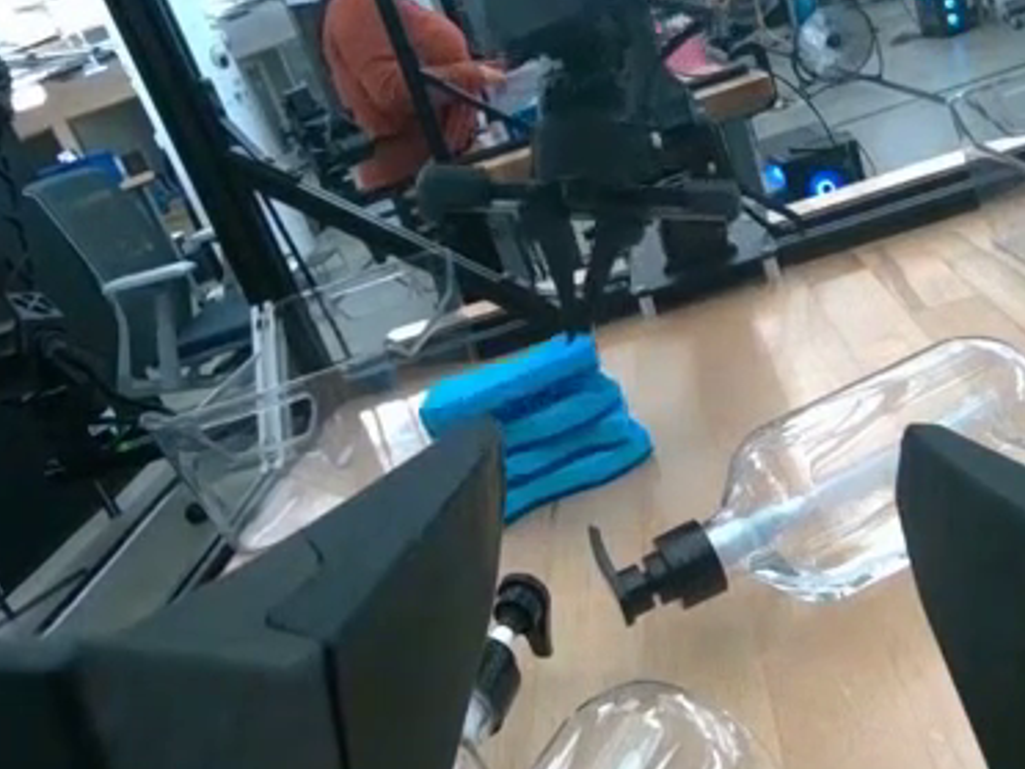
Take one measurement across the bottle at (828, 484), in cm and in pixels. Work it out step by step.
Actual size ≈ 7.6 cm
Opposite edges: (792, 411), (876, 579)
Apparent size = √((876 - 792)² + (579 - 411)²) = 188 px
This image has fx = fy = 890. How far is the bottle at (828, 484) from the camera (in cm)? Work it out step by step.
Depth = focal length · actual size / apparent size = 890 · 7.6 / 188 = 36.0 cm
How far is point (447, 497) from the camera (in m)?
0.082
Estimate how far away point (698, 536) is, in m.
0.343
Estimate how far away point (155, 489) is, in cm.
83.5
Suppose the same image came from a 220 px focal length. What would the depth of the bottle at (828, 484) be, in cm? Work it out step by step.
Depth = focal length · actual size / apparent size = 220 · 7.6 / 188 = 8.9 cm
